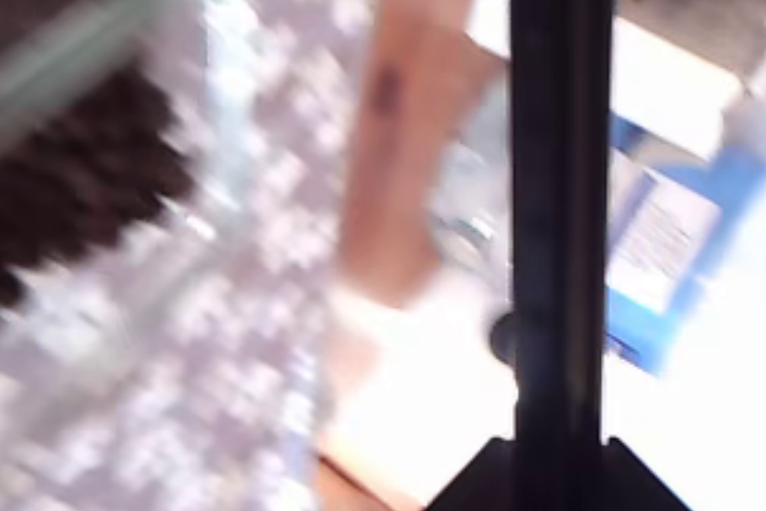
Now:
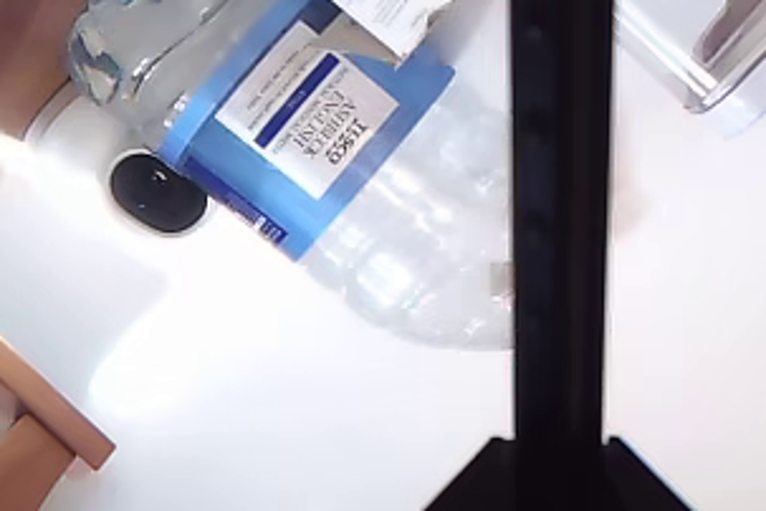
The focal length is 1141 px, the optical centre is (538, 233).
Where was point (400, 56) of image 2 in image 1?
[708, 160]
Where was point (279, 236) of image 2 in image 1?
[634, 356]
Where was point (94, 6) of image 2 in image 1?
[443, 179]
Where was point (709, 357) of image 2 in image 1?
out of view
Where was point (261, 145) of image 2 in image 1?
hidden
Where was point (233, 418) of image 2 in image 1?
out of view
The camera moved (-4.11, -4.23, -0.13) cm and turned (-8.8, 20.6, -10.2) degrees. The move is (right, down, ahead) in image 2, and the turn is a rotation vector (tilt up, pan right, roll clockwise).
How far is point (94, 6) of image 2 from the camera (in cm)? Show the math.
Same point in image 1: (443, 179)
Lens distortion: small
Without the rotation = (443, 179) rotated by (8.8, -20.6, 10.2) degrees = (22, -73)
Parallax in y = -73 - 6 = -79 px
Pixels from centre = -73 - 233 = -306 px
Depth = (focal length · move down - pixels from centre · move ahead) / parallax = (1141 · (-4.23) - (-306) · (-0.13)) / (-79) = (-4826.43 - 39.78) / (-79) = -4866.21 / (-79) = 61.6 cm
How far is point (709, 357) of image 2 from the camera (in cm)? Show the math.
Same point in image 1: out of view, so can't triangulate
Estimated depth ≈ 78.1 cm
